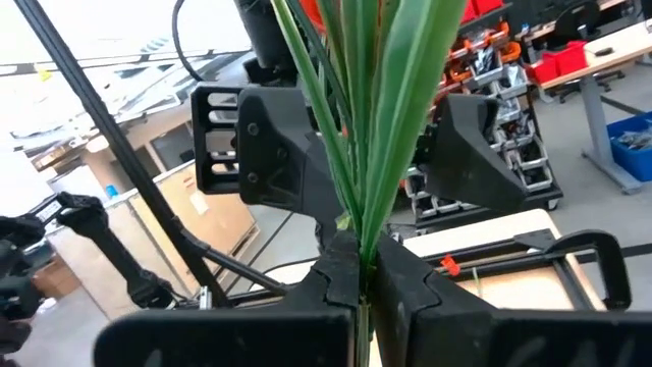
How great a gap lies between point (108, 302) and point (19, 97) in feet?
7.47

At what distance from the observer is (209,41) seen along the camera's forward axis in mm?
4368

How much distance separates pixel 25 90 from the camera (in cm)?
328.7

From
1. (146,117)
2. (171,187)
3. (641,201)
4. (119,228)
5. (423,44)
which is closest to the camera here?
(423,44)

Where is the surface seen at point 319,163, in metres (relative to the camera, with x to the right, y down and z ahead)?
(-0.003, -0.009, 0.137)

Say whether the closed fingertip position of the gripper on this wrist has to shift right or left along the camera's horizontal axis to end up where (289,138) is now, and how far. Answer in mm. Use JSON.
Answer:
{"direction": "left", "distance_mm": 27}

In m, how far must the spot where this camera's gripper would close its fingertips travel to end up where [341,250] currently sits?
0.02

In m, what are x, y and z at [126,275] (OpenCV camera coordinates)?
(-0.542, 0.245, 0.879)

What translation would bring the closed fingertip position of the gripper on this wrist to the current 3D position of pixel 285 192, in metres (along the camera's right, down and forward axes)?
(-0.031, -0.015, 0.054)

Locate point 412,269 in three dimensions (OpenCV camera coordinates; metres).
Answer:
(0.019, 0.019, 0.074)

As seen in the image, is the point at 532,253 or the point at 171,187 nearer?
the point at 532,253

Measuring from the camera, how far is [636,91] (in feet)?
9.48

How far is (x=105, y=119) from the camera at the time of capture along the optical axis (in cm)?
67.7

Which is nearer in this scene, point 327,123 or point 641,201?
point 327,123

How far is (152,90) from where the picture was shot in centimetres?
454.6

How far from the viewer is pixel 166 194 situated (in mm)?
2957

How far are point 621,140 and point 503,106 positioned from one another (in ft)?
3.04

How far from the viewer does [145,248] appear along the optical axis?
2631 millimetres

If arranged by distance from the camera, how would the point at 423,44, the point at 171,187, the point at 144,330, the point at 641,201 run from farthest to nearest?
the point at 171,187 → the point at 641,201 → the point at 423,44 → the point at 144,330

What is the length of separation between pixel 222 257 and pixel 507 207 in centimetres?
70.4

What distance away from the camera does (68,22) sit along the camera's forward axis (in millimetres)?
3626

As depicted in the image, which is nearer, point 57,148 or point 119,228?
point 119,228

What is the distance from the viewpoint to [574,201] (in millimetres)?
1972

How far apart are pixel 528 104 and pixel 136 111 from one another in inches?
179.85

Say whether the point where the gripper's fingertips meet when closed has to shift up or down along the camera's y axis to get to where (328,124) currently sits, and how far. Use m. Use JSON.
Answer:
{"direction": "up", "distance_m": 0.035}

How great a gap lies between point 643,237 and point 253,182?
2.08 meters

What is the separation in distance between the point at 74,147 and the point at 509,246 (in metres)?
4.24
